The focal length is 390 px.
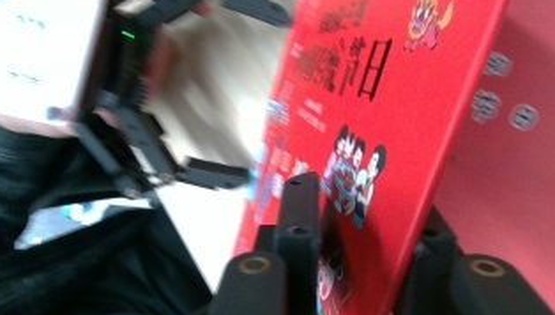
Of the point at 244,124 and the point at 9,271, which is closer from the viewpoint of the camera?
the point at 244,124

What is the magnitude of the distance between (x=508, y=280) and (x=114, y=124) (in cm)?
21.7

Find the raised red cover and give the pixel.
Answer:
[396,140]

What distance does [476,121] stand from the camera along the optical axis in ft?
0.540

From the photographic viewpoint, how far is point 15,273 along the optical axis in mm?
374

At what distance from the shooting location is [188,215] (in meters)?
0.288

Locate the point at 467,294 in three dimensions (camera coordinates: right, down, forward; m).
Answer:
(0.030, 0.022, 0.057)

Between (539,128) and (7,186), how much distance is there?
39.1cm

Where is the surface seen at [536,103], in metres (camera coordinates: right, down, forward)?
(0.108, -0.023, 0.152)

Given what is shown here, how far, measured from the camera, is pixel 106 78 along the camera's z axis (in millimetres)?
205

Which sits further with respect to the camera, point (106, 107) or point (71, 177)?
point (71, 177)

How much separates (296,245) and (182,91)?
24.1 centimetres

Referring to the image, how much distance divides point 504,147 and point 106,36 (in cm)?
18.9

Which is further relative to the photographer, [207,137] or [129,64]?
[207,137]

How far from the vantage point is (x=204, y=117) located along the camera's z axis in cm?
27.8

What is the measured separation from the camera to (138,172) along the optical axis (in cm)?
23.2

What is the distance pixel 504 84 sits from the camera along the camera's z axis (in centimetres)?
15.8

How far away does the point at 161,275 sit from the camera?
0.398 m
